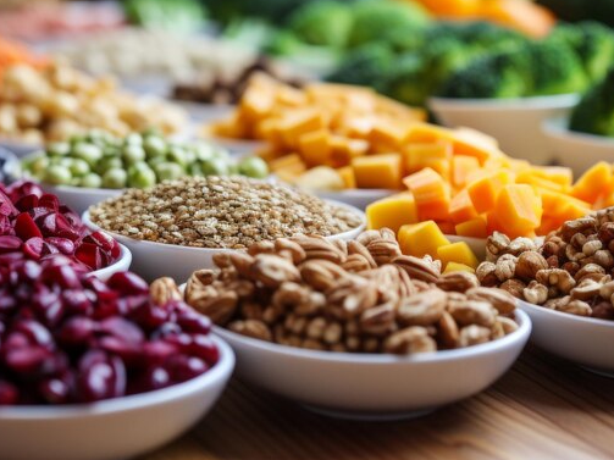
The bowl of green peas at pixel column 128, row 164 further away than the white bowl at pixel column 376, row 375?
yes
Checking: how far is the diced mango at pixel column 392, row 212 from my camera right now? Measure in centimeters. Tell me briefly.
92.1 centimeters.
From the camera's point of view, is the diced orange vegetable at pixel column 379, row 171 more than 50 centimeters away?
yes
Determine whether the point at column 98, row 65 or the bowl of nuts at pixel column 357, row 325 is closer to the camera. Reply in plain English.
The bowl of nuts at pixel column 357, row 325, I think.
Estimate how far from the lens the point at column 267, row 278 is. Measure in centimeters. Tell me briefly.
Maybe 76.6 centimeters.
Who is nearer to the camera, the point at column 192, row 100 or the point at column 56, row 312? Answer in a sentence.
I'd say the point at column 56, row 312.
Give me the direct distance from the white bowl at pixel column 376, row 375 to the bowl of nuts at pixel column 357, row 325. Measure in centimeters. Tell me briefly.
Around 2.3 centimeters.
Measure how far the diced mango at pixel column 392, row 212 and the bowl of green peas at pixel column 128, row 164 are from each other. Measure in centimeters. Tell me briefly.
Close to 16.8 centimeters.
